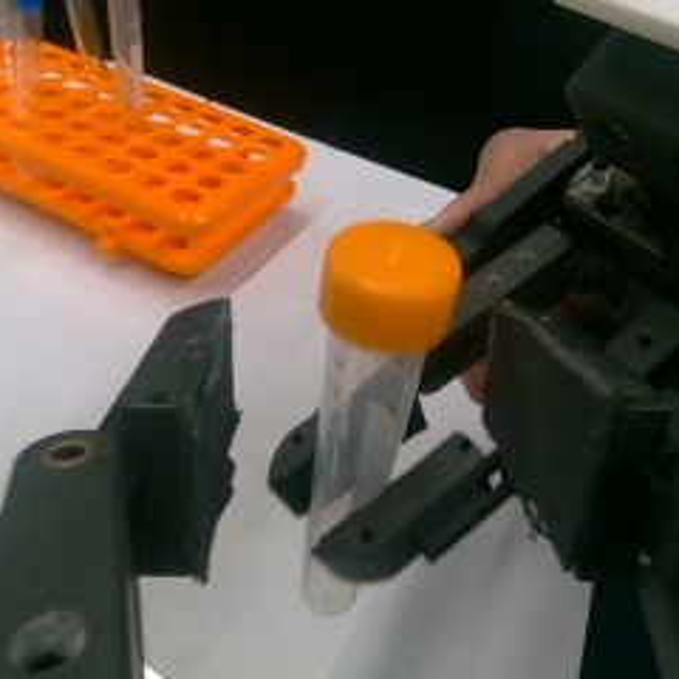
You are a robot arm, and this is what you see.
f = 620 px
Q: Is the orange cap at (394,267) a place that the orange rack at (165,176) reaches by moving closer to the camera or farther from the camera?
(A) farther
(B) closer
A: (B)
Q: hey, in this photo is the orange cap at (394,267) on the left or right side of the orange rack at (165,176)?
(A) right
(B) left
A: (A)
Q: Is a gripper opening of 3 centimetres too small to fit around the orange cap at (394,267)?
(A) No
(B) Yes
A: (A)
